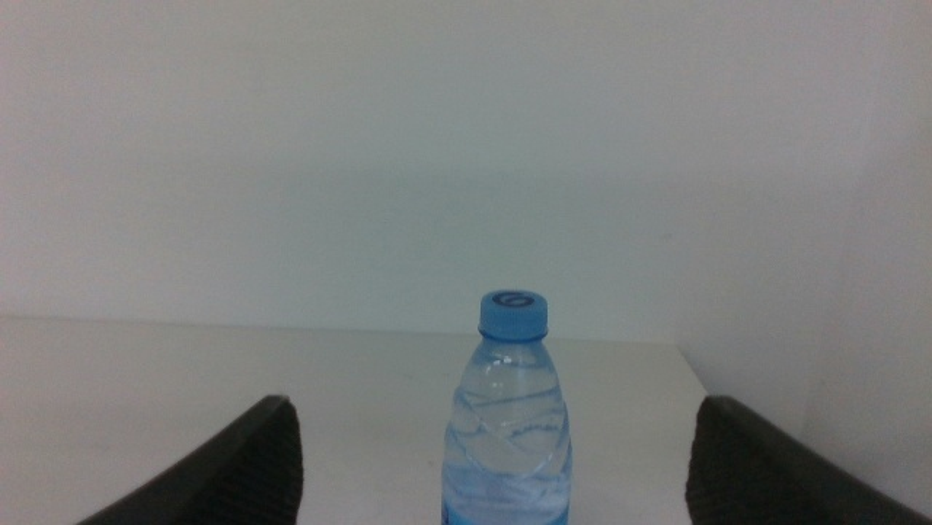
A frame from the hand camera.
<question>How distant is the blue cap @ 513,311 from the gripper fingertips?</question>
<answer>18cm</answer>
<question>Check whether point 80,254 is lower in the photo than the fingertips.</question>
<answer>no</answer>
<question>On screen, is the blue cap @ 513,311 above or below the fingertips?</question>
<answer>above</answer>
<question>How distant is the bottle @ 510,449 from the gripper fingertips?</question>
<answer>19cm</answer>
